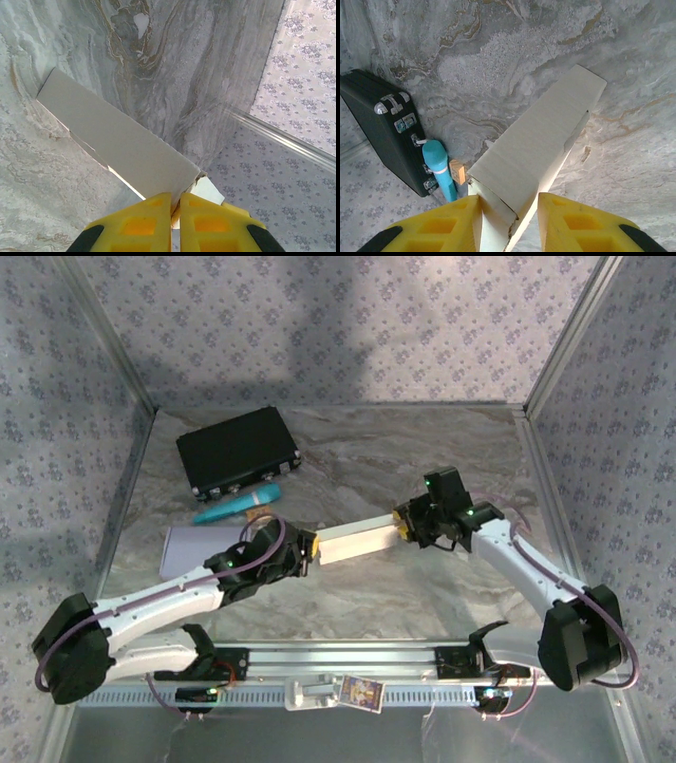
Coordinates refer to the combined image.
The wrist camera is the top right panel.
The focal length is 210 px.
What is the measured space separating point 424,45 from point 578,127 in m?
0.249

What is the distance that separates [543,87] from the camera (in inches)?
7.79

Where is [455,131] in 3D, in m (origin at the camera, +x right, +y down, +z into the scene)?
(-0.094, 0.009, 0.360)

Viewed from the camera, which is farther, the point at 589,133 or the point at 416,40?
the point at 416,40

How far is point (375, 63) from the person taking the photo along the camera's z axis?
41.3 cm

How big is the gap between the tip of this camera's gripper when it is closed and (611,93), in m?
0.122

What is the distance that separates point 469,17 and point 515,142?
0.163 metres

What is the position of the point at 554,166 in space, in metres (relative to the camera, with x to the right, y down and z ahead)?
(0.022, 0.020, 0.100)

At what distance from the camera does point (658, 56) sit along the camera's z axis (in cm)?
13.1

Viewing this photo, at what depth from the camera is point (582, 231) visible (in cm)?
6.1

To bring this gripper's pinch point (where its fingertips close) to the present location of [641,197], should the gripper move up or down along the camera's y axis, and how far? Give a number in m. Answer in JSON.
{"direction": "down", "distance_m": 0.034}

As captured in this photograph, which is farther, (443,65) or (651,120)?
(443,65)

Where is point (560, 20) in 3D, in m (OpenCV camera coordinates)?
(0.040, -0.081, 0.155)

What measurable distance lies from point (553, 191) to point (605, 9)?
0.223 m

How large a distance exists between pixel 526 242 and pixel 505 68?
1.281 feet

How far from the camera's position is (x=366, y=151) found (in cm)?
77.6

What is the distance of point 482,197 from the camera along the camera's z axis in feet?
0.289

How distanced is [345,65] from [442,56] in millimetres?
420

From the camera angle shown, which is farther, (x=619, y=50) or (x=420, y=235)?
(x=619, y=50)

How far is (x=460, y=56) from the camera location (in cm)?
24.6

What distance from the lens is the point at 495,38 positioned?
201 mm

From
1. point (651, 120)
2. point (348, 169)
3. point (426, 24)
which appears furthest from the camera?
point (348, 169)

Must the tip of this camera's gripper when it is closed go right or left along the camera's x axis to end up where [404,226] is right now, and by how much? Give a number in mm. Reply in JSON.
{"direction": "left", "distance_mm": 35}

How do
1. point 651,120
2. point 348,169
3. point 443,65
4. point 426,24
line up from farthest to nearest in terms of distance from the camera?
1. point 348,169
2. point 443,65
3. point 426,24
4. point 651,120

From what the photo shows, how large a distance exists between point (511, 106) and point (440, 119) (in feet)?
0.603

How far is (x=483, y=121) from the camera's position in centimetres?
29.0

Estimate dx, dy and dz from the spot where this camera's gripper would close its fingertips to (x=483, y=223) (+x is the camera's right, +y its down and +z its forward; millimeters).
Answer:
(-13, 11, 4)
